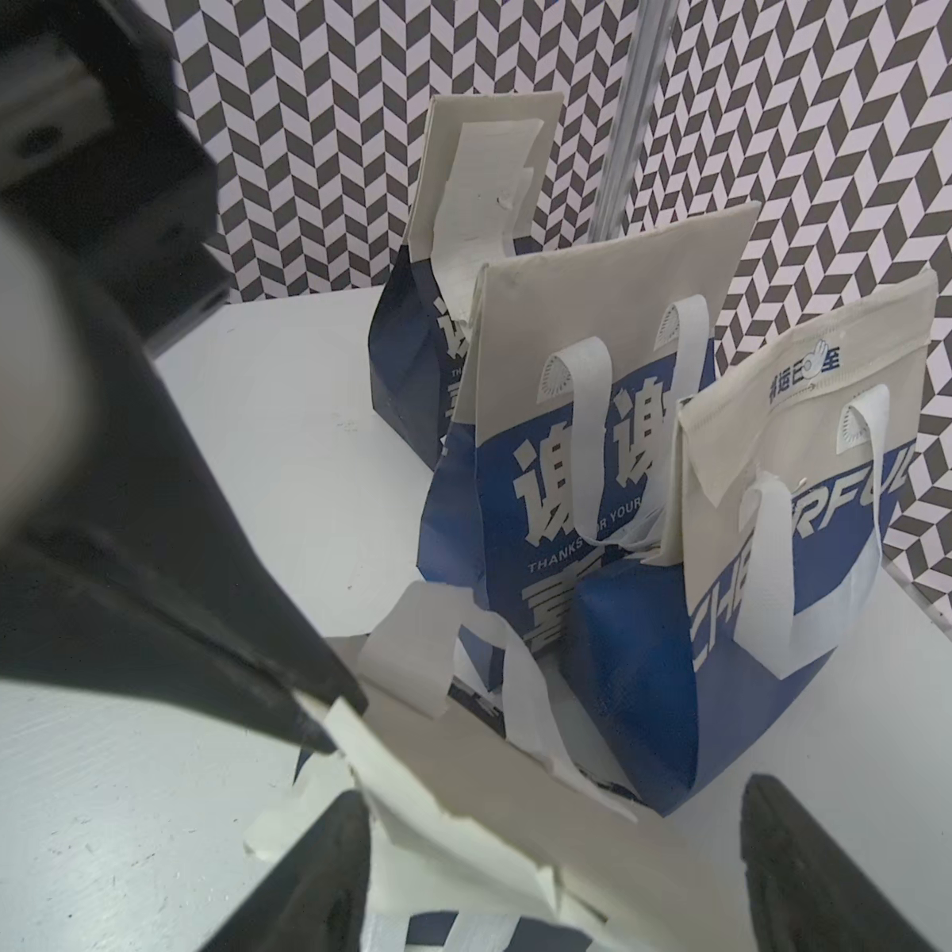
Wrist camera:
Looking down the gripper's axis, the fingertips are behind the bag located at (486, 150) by 32 cm.
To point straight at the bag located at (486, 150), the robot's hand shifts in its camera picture up.
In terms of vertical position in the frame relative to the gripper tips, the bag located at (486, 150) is further up.
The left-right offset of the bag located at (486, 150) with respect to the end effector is 2 cm to the left.
